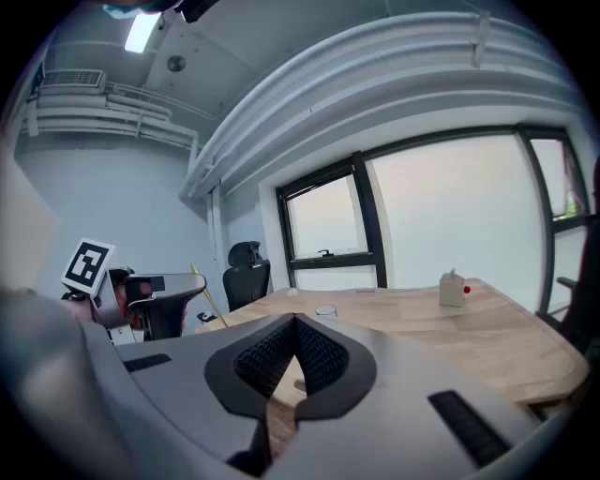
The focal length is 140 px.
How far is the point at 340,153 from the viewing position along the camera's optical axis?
39.51 inches

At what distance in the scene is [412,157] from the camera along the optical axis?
2.728 ft

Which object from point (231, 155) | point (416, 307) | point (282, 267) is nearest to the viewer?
point (416, 307)

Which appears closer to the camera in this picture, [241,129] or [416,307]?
[416,307]

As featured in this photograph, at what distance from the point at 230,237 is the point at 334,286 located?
4.335ft

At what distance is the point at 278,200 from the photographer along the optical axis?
147.0cm

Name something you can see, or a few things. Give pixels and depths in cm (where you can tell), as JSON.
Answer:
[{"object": "block", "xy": [453, 291]}, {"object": "cup", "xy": [324, 310], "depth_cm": 46.1}]

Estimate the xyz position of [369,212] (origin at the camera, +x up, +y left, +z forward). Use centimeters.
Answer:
(22.1, -52.4, 98.4)

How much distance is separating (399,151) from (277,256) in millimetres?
1415

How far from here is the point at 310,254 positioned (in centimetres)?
140.0

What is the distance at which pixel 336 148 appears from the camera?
3.073 feet

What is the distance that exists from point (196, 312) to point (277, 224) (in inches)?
56.31

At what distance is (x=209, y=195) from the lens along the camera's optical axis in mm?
1525

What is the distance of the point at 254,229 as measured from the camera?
1.353 meters

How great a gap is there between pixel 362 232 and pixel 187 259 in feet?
6.248

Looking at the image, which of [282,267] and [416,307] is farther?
[282,267]

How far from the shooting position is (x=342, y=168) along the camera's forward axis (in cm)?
109.4

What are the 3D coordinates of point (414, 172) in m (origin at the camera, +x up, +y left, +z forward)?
(0.535, -0.880, 0.842)
